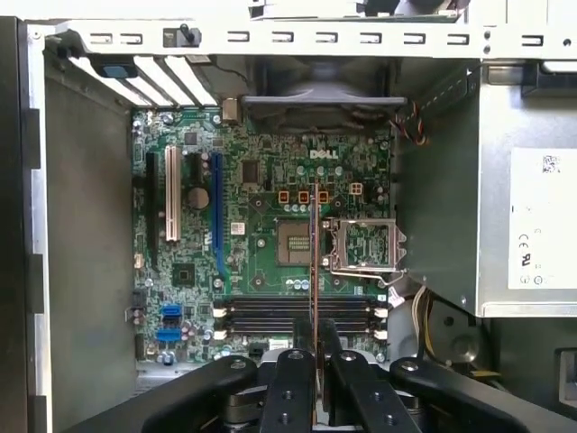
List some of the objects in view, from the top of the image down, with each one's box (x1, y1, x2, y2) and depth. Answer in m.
metal computer case: [28, 20, 577, 427], 0.227 m
black computer fan: [242, 57, 407, 134], 0.196 m
green motherboard: [127, 108, 390, 364], 0.336 m

